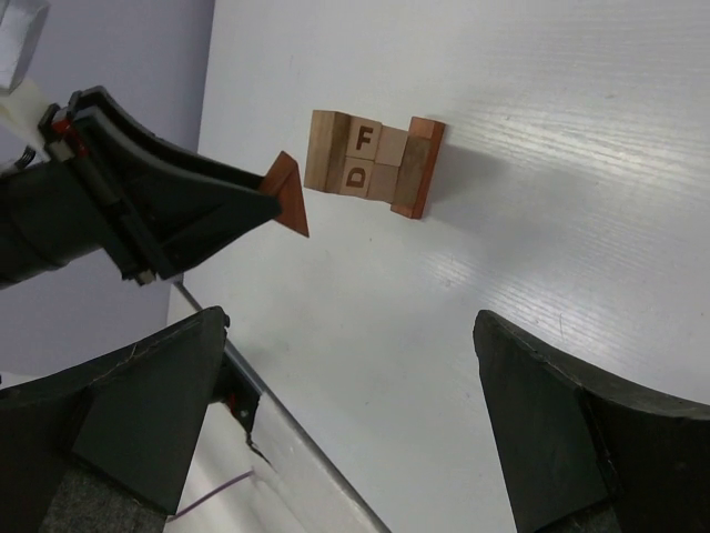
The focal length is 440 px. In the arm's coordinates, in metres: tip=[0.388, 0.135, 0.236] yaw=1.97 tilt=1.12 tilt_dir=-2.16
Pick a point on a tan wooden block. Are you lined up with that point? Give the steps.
Tan wooden block: pixel (366, 130)
Where the gripper would land if lowered straight down: (602, 285)
Error right in the image: about -0.137 m
Error up in the image: about 0.116 m
Image right, in the arm's axes = (cos(yaw), sin(yaw)) = (cos(1.97), sin(1.97)) = (-0.389, 0.921)
Image up, in the arm's axes = (-sin(yaw), cos(yaw)) = (-0.921, -0.389)
Move = error right * image right + error up * image up = -0.137 * (-0.389, 0.921) + 0.116 * (-0.921, -0.389) = (-0.054, -0.171) m
Goal = tip + move = (0.388, 0.135) + (-0.054, -0.171) = (0.334, -0.036) m
Length of the move = sqrt((-0.054)^2 + (-0.171)^2) = 0.179 m
Lined up (within 0.02 m)? 0.179 >= 0.02, so no
